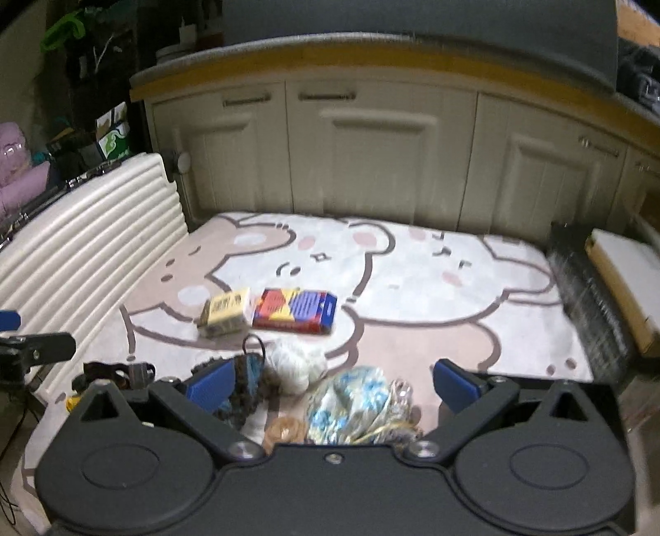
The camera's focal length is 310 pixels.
Answer this for the image: pixel 203,451 closer to the camera than pixel 583,262? (Y/N)
Y.

Is pixel 237,121 or is pixel 315,401 the farther one from the camera?
As for pixel 237,121 and pixel 315,401, the farther away is pixel 237,121.

What's the camera depth reading for pixel 511,74?
From the viewpoint of this photo, pixel 511,74 is 13.6 inches away.

How far off is pixel 567,283 from whoever took this picture?
The z-distance from the camera to pixel 567,283 is 16.3 inches.

Not the pixel distance, the real one: how far is pixel 567,283 from pixel 442,526?
The Euclidean distance from pixel 567,283 to pixel 442,526 measures 20.8 inches.

Report the depth value at pixel 442,526.
The distance between the camera and pixel 442,526 comes out to 1.4 inches.

